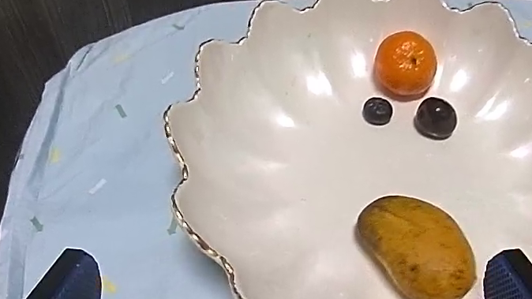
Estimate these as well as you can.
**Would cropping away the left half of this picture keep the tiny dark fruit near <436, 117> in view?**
Yes

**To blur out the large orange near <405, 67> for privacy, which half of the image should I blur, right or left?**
Right

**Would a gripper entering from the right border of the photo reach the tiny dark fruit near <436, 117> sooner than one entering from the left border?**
Yes

